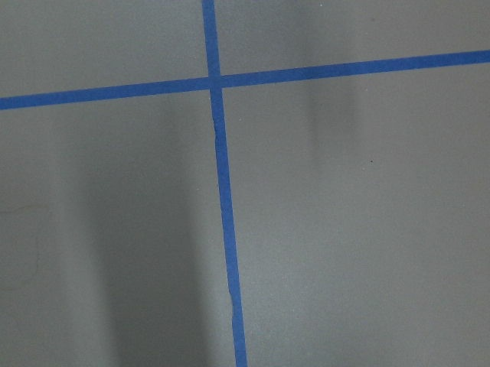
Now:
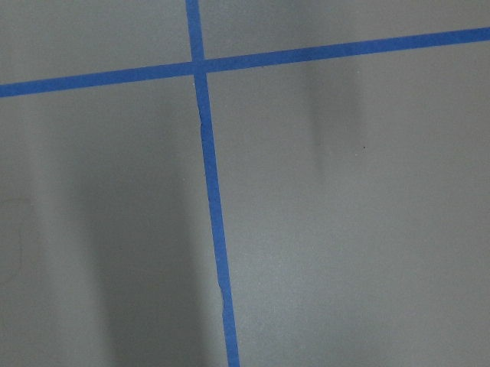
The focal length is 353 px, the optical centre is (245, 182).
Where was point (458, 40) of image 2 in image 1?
[459, 61]
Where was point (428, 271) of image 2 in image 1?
[431, 281]
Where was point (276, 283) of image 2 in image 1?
[285, 290]
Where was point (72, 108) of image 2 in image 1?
[92, 119]
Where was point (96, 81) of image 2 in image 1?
[115, 94]
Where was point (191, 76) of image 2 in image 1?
[207, 90]
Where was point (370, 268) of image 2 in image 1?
[375, 277]
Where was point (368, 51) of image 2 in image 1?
[375, 70]
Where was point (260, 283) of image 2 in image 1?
[269, 290]
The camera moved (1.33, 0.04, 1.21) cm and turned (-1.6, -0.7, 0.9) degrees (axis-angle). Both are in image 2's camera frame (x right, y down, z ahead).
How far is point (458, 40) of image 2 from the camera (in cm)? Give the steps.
In image 1: (459, 61)
Lens distortion: small
Corrected for the turn = (459, 61) rotated by (1.6, 0.7, -0.9) degrees = (465, 45)
Parallax in x = 465 − 458 = 7 px, too small to triangulate
Depth ≈ 27.5 cm
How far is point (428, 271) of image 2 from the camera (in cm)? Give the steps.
In image 1: (431, 281)
Lens distortion: small
Corrected for the turn = (431, 281) rotated by (1.6, 0.7, -0.9) degrees = (437, 268)
Parallax in x = 437 − 428 = 9 px, too small to triangulate
Depth ≈ 29.8 cm
